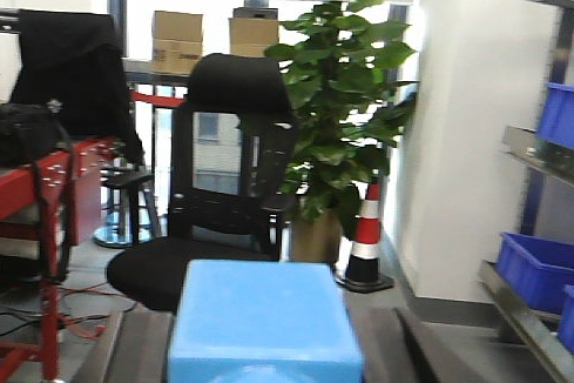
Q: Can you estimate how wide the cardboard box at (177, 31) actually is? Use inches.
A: About 9.1 inches.
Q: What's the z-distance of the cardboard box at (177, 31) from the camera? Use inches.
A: About 108.3 inches.
